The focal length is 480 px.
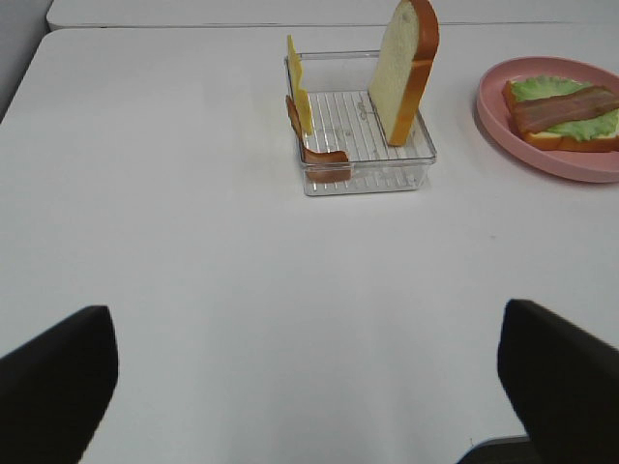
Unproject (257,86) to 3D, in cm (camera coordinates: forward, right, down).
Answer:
(59.9, -6.2, -15.6)

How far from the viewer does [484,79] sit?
584 millimetres

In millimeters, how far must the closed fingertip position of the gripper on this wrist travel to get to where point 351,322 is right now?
280

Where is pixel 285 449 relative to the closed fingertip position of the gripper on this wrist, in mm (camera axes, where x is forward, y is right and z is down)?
(206, -15, 130)

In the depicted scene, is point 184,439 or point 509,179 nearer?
point 184,439

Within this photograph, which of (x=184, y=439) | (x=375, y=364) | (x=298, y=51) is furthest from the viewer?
(x=298, y=51)

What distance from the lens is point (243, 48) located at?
0.65 metres

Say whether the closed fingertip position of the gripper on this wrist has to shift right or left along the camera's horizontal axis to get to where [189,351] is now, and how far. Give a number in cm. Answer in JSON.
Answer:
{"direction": "left", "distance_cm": 9.1}

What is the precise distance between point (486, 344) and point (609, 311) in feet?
0.39

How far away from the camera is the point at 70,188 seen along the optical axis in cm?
47.3

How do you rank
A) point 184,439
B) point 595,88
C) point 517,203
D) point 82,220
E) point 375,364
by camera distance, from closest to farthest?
point 184,439 < point 375,364 < point 82,220 < point 517,203 < point 595,88

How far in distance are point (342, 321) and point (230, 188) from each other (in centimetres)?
18.1

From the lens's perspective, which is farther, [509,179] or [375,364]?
[509,179]

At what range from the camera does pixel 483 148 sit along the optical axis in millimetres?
541

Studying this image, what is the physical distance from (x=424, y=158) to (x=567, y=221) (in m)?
0.15

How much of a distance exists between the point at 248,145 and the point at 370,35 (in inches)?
11.44

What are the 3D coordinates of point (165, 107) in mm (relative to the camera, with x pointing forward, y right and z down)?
(562, -166, -121)

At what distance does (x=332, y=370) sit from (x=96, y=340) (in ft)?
0.92

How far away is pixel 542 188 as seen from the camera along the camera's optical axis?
0.50 meters

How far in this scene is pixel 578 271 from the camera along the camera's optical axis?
0.44 metres

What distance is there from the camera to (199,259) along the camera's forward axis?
426 millimetres

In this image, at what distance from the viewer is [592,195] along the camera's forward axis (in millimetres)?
499

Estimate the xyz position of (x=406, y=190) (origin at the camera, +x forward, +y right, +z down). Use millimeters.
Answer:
(493, 102, -21)

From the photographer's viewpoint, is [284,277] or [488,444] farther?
[284,277]

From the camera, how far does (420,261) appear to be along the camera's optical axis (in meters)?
0.43

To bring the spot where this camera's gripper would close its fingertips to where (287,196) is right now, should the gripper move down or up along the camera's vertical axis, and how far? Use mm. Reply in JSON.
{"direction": "up", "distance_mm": 46}

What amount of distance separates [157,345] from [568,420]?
331mm
